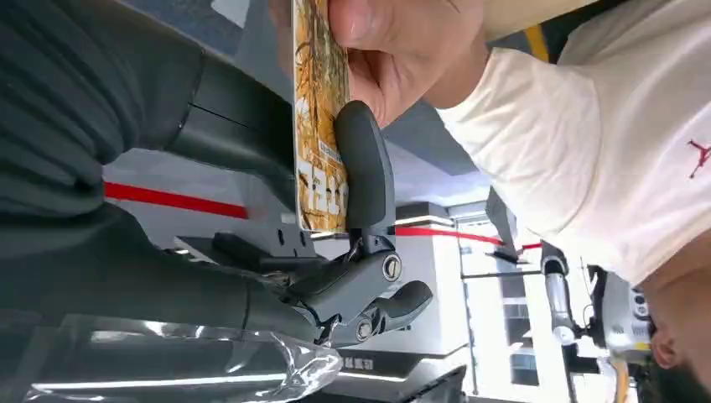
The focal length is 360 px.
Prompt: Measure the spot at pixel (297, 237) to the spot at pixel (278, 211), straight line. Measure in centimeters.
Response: 10 cm

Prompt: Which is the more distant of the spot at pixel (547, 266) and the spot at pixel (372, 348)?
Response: the spot at pixel (372, 348)

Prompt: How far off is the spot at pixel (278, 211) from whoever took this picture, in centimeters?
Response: 117 cm

